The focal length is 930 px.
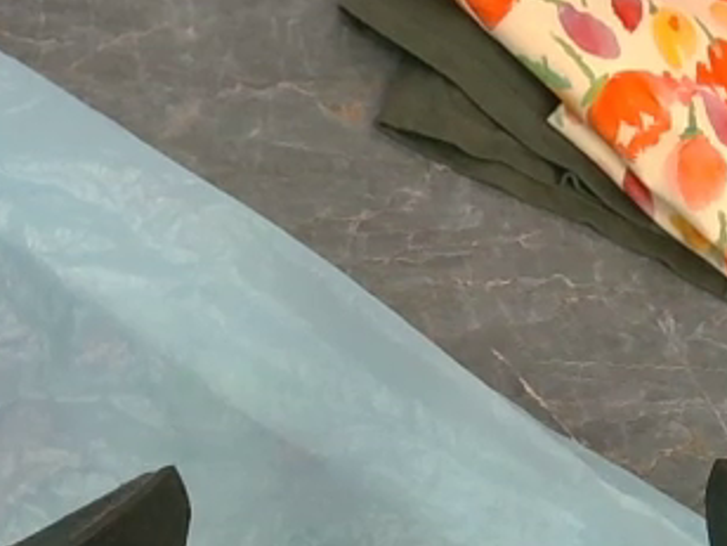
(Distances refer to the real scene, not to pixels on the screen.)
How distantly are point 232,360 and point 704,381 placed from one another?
23.9 centimetres

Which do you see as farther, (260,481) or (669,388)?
(669,388)

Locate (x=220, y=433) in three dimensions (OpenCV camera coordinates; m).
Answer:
(-0.056, 0.064, 0.369)

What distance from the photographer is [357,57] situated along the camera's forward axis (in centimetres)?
47.7

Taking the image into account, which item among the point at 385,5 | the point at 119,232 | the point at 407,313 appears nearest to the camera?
the point at 119,232

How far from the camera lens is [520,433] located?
360 mm

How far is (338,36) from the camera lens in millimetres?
480

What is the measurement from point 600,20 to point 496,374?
176 mm

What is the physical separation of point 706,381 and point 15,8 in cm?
37.0

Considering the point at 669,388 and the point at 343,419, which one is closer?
the point at 343,419

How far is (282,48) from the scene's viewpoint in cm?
46.9

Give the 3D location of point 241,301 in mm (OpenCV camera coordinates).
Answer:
(-47, 12, 369)

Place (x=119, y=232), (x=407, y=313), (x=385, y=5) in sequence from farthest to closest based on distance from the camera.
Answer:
(x=385, y=5) > (x=407, y=313) > (x=119, y=232)

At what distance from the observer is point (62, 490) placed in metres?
0.350

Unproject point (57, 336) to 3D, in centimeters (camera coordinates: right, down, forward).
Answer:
(-11.6, 2.5, 36.4)

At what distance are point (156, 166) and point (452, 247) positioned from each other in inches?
5.74

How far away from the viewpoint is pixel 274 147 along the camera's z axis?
17.55 inches

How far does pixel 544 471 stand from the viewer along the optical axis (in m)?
0.359

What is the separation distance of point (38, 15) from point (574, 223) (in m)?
0.269

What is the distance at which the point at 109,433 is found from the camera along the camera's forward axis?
0.360m

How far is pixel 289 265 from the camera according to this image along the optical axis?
14.43 inches

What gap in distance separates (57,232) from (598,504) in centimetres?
23.4
